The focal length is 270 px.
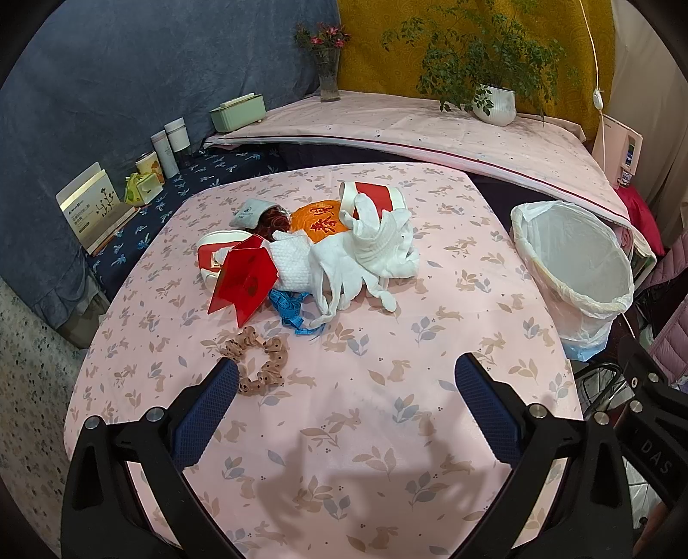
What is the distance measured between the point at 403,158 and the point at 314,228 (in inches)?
13.86

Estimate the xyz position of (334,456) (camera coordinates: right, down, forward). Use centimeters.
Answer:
(-0.8, 14.6, 18.2)

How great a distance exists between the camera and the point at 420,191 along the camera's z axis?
1.442ft

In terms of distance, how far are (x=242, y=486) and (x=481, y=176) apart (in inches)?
25.53

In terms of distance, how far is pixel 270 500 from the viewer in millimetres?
156

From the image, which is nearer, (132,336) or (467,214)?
(132,336)

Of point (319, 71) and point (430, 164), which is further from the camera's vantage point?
point (319, 71)

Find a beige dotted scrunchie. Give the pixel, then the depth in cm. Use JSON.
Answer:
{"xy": [258, 366], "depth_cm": 24.7}

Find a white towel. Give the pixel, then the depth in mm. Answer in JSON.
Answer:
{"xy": [293, 262], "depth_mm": 284}

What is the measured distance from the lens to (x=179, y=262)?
38.9 cm

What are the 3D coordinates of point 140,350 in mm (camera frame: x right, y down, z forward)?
(-277, 97, 269)

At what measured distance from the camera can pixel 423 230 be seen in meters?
0.365

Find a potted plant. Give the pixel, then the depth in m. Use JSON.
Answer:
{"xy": [495, 103], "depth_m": 0.608}

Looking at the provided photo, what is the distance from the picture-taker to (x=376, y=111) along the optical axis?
794 mm

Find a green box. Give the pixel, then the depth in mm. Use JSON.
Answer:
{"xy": [237, 113], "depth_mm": 779}

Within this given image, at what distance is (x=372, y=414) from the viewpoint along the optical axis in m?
0.205

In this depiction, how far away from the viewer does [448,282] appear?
0.294 meters

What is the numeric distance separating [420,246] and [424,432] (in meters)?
0.234

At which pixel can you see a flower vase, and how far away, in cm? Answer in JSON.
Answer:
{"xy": [329, 78], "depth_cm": 97.6}

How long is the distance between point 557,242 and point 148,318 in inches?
28.95

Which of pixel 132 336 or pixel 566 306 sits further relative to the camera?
pixel 132 336

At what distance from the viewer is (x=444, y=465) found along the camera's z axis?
0.164 m

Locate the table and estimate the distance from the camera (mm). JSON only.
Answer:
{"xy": [387, 430], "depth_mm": 194}
